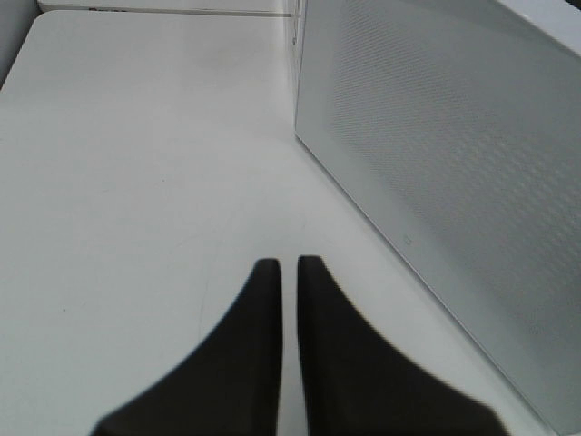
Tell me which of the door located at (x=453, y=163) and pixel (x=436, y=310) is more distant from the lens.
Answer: pixel (x=436, y=310)
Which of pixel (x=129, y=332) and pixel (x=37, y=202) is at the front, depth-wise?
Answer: pixel (x=129, y=332)
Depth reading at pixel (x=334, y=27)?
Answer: approximately 13.7 inches
